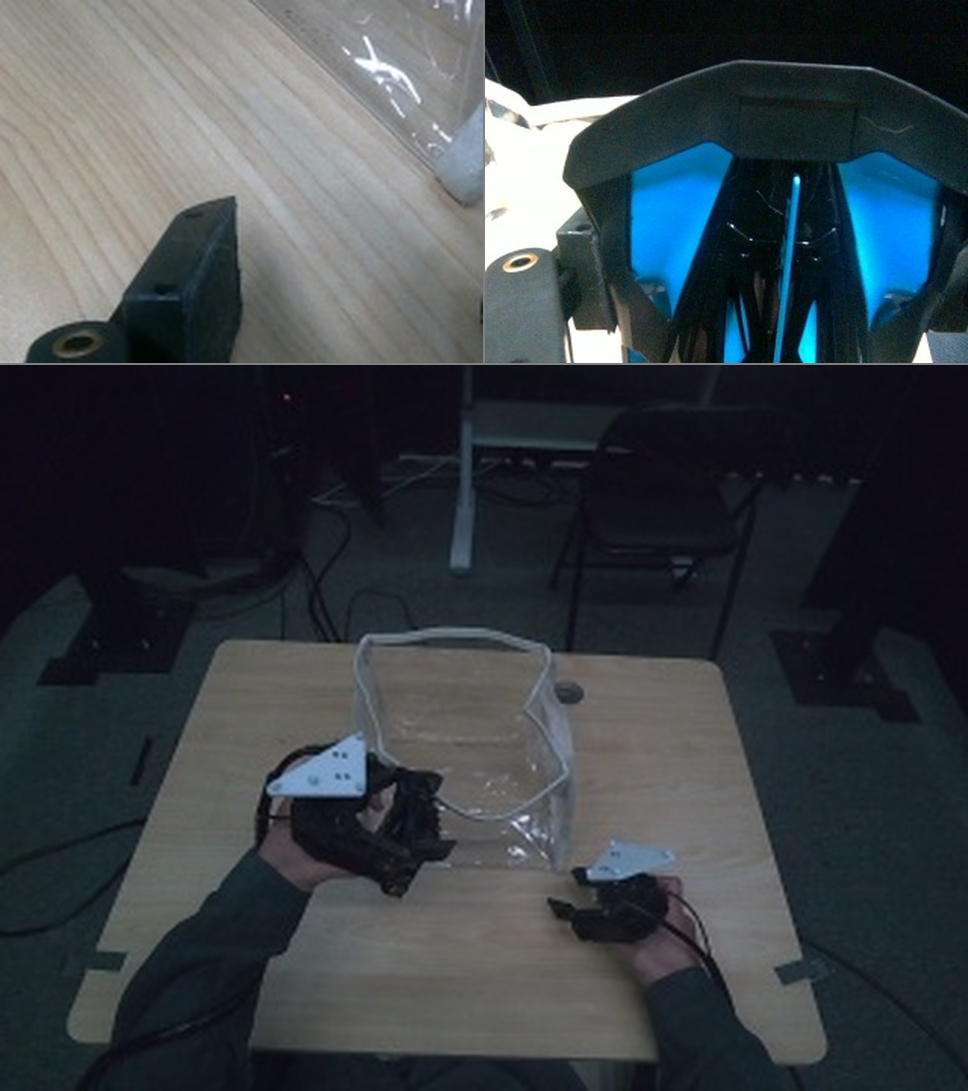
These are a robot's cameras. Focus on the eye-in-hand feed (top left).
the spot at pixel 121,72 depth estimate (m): 0.15
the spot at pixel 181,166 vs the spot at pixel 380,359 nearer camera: spot at pixel 380,359
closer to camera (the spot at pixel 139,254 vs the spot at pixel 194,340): spot at pixel 194,340
